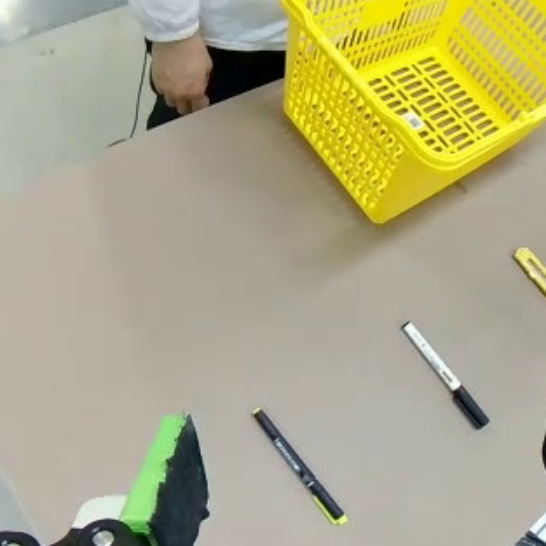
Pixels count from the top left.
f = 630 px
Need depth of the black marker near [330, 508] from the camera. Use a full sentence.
The distance between the camera and the black marker near [330, 508] comes out to 54.9cm.
